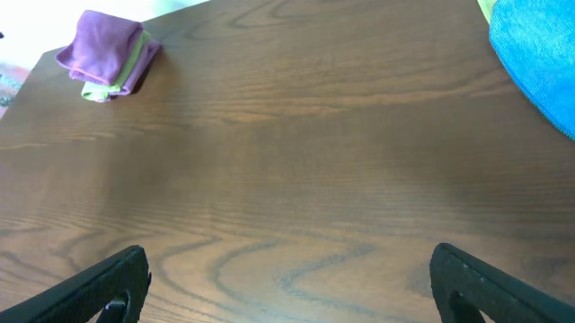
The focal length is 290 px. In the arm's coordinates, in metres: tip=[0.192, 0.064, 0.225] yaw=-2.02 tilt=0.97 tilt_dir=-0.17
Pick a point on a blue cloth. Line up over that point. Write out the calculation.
Blue cloth: at (532, 28)
Spot straight below the gripper: (373, 299)
Gap right in the picture ≈ 0.216 m
Gap up in the picture ≈ 0.279 m
Picture right, in the arm's axes = (cos(yaw), sin(yaw)) = (cos(-2.02), sin(-2.02)) = (-0.434, -0.901)
Picture up, in the arm's axes = (-sin(yaw), cos(yaw)) = (0.901, -0.434)
Move = gap right × picture right + gap up × picture up = 0.216 × (-0.434, -0.901) + 0.279 × (0.901, -0.434) = (0.158, -0.316) m
Target = tip + move = (0.192, 0.064) + (0.158, -0.316) = (0.350, -0.252) m
Distance to move = √(0.158² + (-0.316)²) = 0.353 m
Lined up already (within 0.02 m)? 0.353 ≥ 0.02, so no
